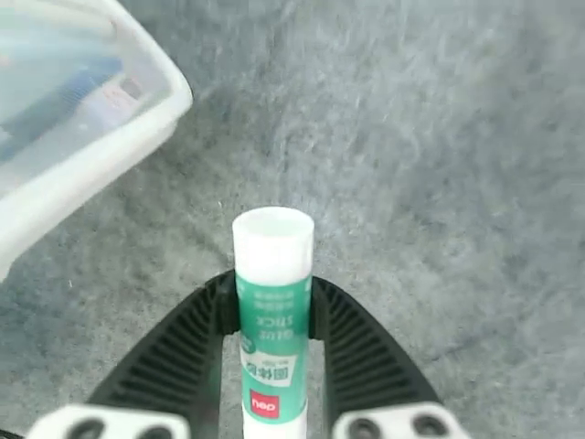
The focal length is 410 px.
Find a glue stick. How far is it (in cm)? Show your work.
Pixel: (272, 237)
Edges: (240, 322), (308, 322)
Apparent span = 308 - 240 = 68 px
Real span ≈ 2.0 cm
Depth = focal length × real span / apparent span = 410 × 2.0 / 68 = 12.1 cm
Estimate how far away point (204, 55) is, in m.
0.247
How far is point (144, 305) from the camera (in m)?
0.267
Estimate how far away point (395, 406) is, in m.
0.083
